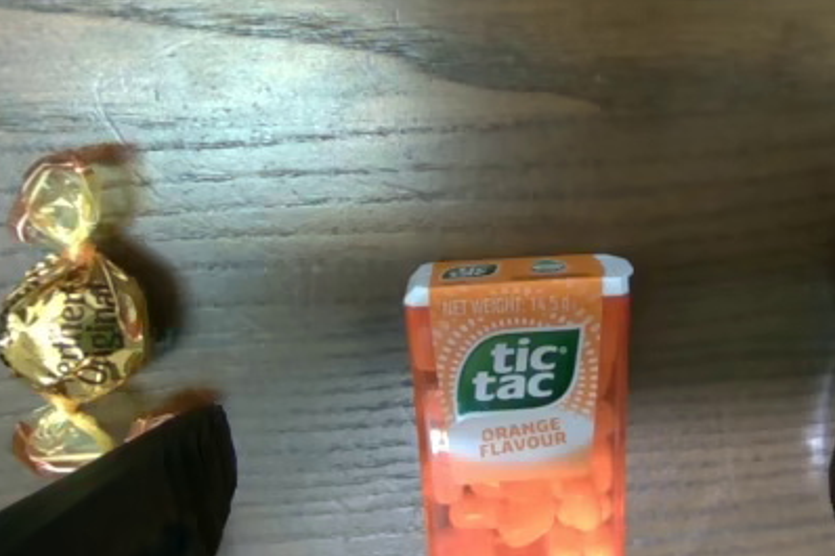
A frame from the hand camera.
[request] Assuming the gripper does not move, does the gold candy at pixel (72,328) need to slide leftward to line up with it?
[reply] no
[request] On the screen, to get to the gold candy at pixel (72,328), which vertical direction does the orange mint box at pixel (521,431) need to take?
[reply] up
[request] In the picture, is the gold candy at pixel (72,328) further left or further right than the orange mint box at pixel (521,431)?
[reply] left
